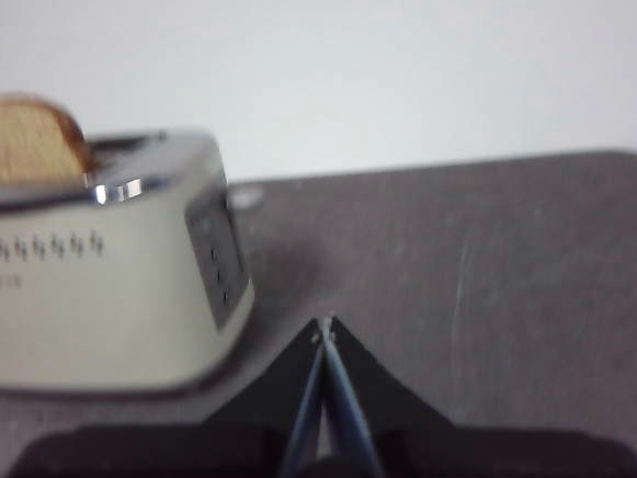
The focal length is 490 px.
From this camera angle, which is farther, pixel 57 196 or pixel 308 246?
pixel 308 246

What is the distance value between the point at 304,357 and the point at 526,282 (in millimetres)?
408

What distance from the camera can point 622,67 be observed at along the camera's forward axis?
0.672 metres

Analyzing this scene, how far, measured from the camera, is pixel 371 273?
1.690ft

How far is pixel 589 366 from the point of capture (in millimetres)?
358

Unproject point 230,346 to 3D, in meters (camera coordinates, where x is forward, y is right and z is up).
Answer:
(0.400, -0.071, -0.087)

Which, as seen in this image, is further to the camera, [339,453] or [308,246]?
[308,246]

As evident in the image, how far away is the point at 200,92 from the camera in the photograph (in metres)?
0.761

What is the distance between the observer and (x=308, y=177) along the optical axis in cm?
80.8

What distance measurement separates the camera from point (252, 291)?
45.4 centimetres

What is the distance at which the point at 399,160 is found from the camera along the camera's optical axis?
0.773 m

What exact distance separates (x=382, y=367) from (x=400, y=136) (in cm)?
69.0

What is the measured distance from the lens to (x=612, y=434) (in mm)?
306

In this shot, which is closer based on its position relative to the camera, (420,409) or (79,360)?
(420,409)

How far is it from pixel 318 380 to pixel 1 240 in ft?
0.978

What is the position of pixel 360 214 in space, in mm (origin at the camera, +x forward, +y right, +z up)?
(651, 55, 33)

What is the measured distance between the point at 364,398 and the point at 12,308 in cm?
34.6

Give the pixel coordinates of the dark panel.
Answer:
[215, 251]
